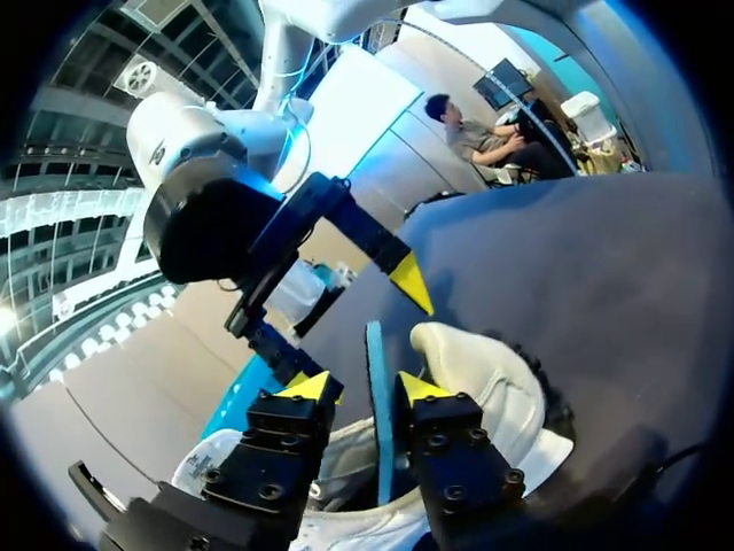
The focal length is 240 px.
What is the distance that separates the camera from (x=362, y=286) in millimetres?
795

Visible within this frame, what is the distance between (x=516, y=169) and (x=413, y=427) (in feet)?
5.78

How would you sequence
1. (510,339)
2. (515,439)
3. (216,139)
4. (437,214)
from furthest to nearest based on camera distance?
(437,214)
(510,339)
(216,139)
(515,439)

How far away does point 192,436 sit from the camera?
53.76 inches

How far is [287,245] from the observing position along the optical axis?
0.492 feet

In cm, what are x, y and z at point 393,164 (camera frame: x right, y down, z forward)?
(24.4, -99.3, 190.6)

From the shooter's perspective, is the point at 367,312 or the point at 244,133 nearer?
the point at 244,133

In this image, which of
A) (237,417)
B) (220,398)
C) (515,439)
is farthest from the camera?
(220,398)

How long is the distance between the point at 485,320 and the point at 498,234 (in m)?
0.16

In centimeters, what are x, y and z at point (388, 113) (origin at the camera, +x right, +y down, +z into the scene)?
(16.1, -118.6, 141.8)

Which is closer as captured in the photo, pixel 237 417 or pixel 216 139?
pixel 216 139

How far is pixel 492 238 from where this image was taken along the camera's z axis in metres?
0.34

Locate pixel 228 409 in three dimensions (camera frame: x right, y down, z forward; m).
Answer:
(-0.239, 0.225, 0.332)

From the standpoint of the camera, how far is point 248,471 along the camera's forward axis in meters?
0.05

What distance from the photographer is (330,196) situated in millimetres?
140

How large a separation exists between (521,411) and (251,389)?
0.48 metres

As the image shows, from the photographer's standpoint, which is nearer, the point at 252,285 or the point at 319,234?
the point at 252,285

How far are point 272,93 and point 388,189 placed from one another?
175.0 cm

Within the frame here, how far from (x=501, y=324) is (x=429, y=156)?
6.441 feet

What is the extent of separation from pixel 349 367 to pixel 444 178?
1.94 metres

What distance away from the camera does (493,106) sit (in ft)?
5.61

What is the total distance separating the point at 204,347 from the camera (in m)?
2.01

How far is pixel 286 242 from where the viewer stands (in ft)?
0.48
